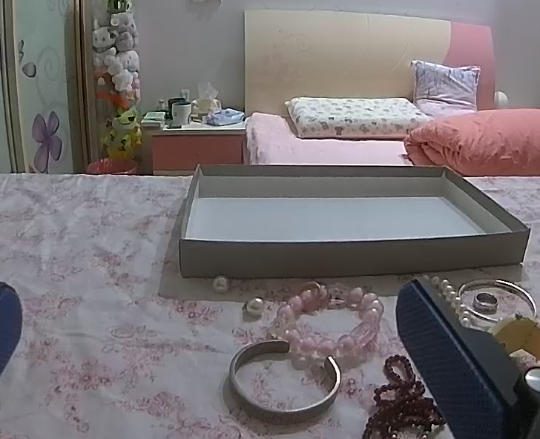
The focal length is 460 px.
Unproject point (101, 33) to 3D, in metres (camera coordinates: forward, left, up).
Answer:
(2.007, 0.821, 0.910)

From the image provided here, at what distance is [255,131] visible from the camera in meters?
2.10

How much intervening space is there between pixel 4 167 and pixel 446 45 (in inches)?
91.15

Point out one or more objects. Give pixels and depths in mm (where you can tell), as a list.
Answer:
- dark red bead strand [402,414]
- silver cuff bangle [282,381]
- loose pearl [222,284]: 367 mm
- pink bead bracelet [335,321]
- grey tray [348,253]: 377 mm

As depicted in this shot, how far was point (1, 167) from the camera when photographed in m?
1.44

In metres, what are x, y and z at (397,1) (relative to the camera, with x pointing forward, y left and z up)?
(2.289, -0.749, 1.189)

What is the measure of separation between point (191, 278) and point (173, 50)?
7.094ft

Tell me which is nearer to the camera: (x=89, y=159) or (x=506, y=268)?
(x=506, y=268)

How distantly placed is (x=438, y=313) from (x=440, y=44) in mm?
2610

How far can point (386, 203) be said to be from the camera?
54.4cm

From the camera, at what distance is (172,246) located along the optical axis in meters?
0.43

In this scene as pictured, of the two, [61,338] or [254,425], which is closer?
[254,425]

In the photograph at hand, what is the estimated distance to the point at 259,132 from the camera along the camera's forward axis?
2.07 meters

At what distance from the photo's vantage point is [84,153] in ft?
7.71

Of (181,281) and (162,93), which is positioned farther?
(162,93)

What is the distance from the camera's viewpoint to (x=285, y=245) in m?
0.37

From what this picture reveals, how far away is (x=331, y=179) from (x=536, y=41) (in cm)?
273.6

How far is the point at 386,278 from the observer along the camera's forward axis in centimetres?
38.7
